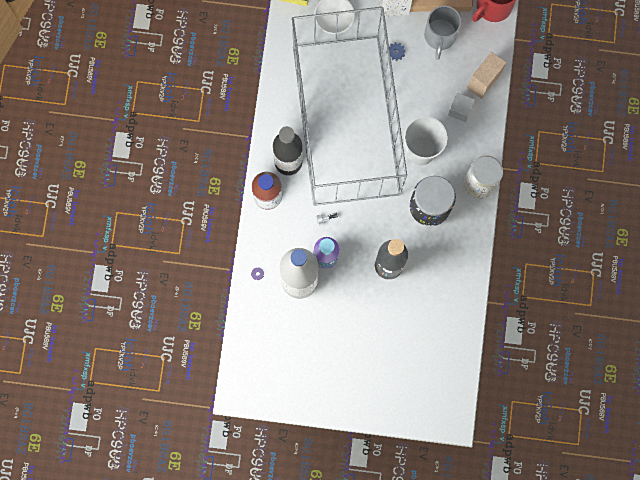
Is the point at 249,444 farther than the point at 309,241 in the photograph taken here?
Yes

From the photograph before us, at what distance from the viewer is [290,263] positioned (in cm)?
247.1

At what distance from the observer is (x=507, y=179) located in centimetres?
363.8

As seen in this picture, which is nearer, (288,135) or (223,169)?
(288,135)

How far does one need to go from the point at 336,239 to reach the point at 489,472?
3.546 ft

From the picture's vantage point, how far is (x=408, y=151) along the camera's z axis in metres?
2.653

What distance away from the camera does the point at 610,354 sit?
11.658 feet

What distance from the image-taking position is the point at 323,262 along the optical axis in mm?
2636

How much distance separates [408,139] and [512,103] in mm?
1038

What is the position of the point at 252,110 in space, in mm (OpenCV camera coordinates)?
(-191, -366, 3667)

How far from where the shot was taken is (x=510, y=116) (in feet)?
12.044

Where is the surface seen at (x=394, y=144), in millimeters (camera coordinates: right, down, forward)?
(156, -200, 2714)

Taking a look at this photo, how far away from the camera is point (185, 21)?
12.180ft

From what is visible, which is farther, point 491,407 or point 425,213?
point 491,407

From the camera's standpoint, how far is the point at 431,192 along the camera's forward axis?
2.624 metres

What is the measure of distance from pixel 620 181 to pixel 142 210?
1.341 m

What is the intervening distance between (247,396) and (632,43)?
1.724 m
